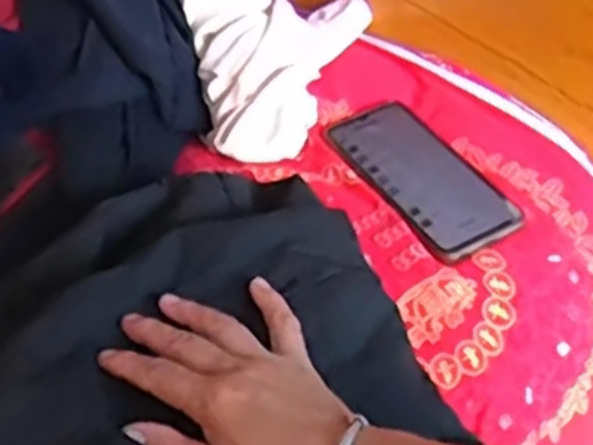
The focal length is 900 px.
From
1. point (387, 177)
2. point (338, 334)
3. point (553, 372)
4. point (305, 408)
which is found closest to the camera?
point (305, 408)

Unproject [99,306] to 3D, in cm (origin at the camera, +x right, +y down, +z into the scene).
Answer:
(-11.3, 4.8, 51.4)

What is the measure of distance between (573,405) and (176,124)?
36.6 centimetres

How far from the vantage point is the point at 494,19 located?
0.709 meters

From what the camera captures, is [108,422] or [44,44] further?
[44,44]

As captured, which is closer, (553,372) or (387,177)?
(553,372)

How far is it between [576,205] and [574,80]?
0.092 meters

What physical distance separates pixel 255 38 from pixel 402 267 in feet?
0.782

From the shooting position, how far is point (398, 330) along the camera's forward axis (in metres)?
0.546

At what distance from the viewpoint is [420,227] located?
657 mm

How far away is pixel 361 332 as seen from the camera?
52.6 cm

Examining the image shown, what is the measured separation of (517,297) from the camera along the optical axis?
2.053 ft

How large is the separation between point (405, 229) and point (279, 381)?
0.224 metres

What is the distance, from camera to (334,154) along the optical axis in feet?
2.349

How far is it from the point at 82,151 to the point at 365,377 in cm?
30.0

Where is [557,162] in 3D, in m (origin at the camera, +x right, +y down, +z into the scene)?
(0.196, -0.045, 0.691)

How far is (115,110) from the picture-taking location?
69.9 centimetres

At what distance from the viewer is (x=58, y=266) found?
0.568m

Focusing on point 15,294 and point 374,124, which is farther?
point 374,124

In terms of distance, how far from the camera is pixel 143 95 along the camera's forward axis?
2.344ft

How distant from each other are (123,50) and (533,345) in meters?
0.385

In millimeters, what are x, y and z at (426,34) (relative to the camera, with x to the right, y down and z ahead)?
(110, -159, 772)

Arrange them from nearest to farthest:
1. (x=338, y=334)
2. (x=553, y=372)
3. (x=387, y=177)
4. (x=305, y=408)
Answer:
(x=305, y=408), (x=338, y=334), (x=553, y=372), (x=387, y=177)
